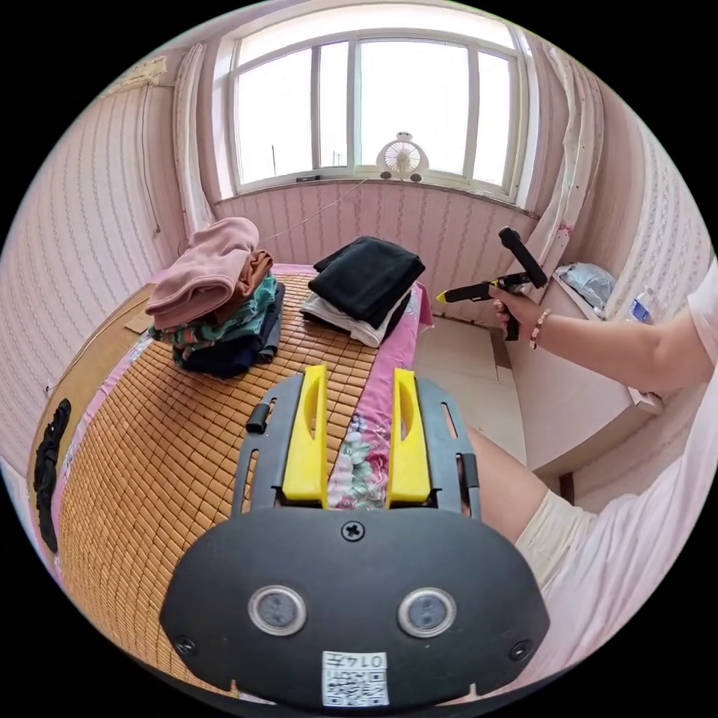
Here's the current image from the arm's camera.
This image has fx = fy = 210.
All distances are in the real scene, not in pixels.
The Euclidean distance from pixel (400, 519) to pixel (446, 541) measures 0.014m.
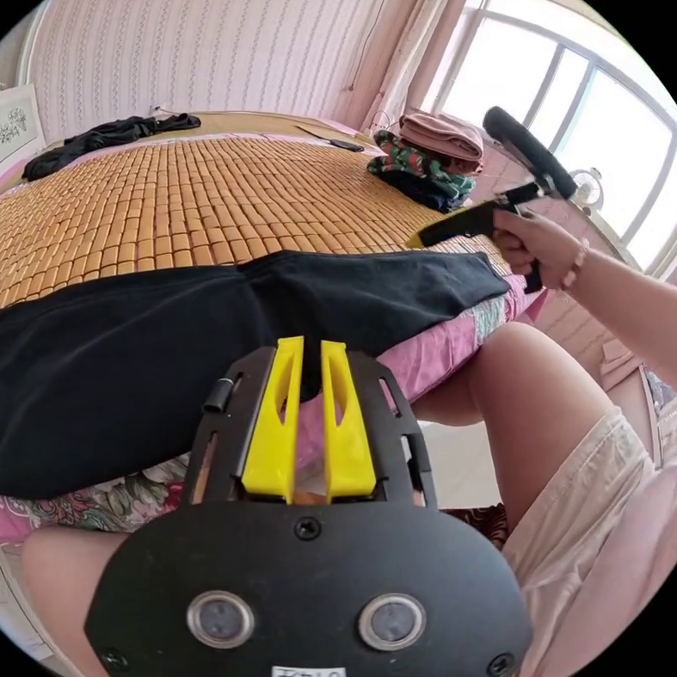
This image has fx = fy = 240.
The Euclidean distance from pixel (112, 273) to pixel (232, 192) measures 0.364m.
